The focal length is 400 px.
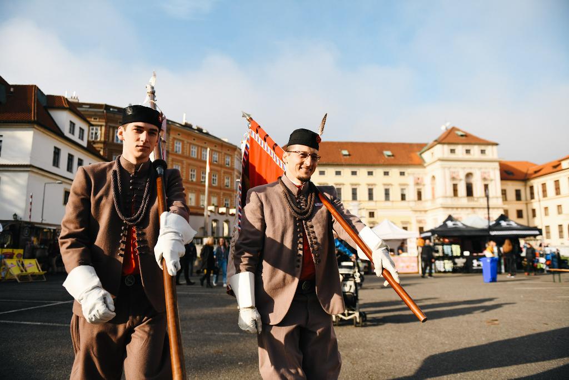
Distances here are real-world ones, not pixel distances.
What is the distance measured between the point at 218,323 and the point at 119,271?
210 inches

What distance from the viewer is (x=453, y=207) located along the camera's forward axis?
5784 cm

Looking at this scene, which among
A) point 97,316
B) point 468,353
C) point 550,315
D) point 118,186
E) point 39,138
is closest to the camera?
point 97,316

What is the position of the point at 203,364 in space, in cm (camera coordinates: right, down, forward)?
(-94, 200, 459)

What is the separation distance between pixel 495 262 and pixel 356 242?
16220 mm

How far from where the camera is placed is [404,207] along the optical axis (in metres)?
64.2

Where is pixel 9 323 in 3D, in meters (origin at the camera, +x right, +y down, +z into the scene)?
(-4.61, 2.24, 6.69)

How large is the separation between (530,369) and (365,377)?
190 cm

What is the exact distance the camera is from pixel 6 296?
10.3 m

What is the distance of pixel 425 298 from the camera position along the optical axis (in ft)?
36.0

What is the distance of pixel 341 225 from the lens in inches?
103

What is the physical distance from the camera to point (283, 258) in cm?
253

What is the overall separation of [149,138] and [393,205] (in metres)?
64.9

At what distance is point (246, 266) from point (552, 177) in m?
75.4

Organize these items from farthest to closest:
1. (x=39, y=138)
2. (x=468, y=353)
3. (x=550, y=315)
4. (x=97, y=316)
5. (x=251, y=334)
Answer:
(x=39, y=138) → (x=550, y=315) → (x=251, y=334) → (x=468, y=353) → (x=97, y=316)

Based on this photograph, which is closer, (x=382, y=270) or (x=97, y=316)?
(x=97, y=316)

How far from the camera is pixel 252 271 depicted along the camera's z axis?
8.17 ft

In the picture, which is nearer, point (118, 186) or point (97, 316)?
point (97, 316)

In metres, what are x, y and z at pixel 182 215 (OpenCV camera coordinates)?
(-0.57, 0.14, 2.23)

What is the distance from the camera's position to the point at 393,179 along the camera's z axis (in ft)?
216

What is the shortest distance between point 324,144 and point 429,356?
64946mm

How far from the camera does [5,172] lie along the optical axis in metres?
26.0

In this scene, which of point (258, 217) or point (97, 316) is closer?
point (97, 316)
